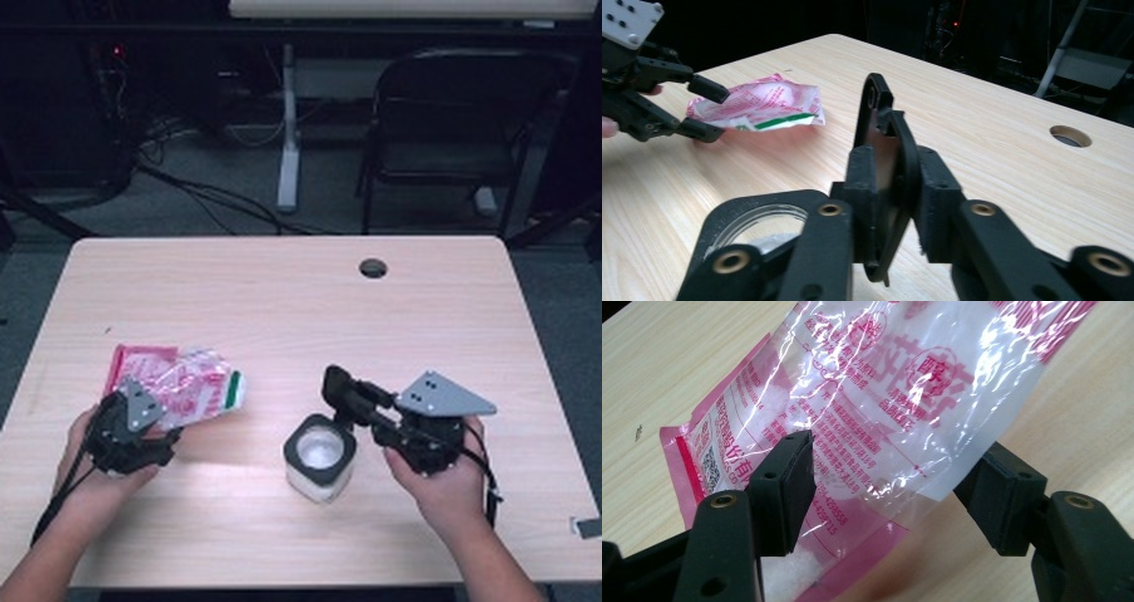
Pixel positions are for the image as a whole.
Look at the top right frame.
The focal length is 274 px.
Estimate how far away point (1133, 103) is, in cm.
82.6
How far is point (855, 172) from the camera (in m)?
0.083
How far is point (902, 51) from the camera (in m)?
1.562
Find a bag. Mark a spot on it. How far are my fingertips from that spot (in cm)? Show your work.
Where the fingertips would meet: pixel (889, 165), depth ≈ 11.2 cm
Bag: pixel (758, 103), depth ≈ 31.9 cm
Ahead = object depth - fingertip depth = 31.9 - 11.2 = 20.7 cm
Right of the fingertips ≈ -13.7 cm
Down from the fingertips ≈ -6.1 cm
Distance = √(ahead² + right² + down²) = √(20.7² + (-13.7)² + (-6.1)²) = 25.6 cm
